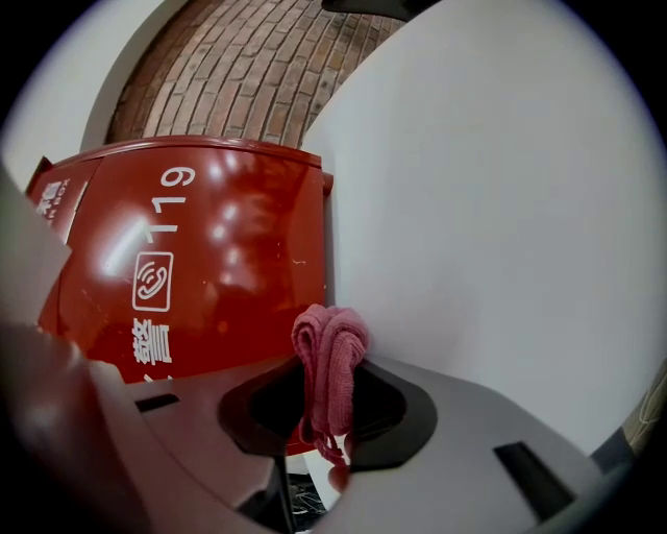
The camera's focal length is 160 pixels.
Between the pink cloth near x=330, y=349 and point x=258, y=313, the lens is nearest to the pink cloth near x=330, y=349.
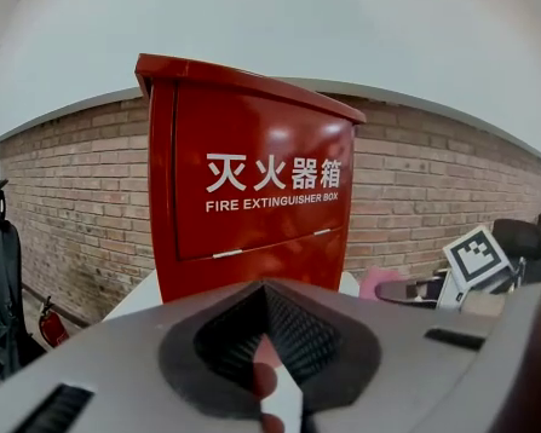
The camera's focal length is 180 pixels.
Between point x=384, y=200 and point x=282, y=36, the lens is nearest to point x=282, y=36.
